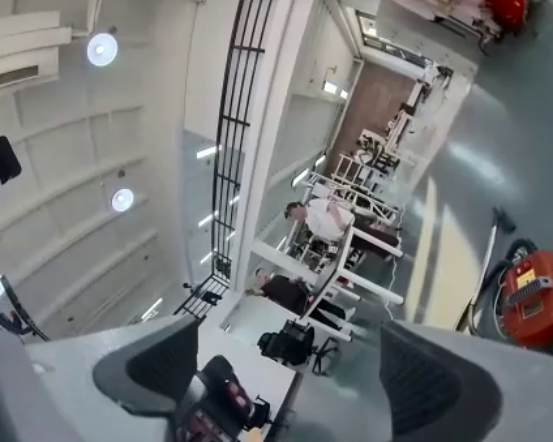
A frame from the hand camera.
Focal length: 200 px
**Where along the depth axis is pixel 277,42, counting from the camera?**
About 224.7cm

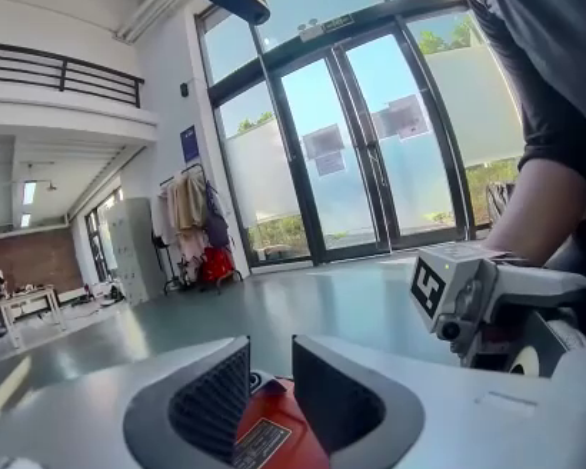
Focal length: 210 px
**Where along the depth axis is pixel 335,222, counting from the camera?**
About 242.8cm

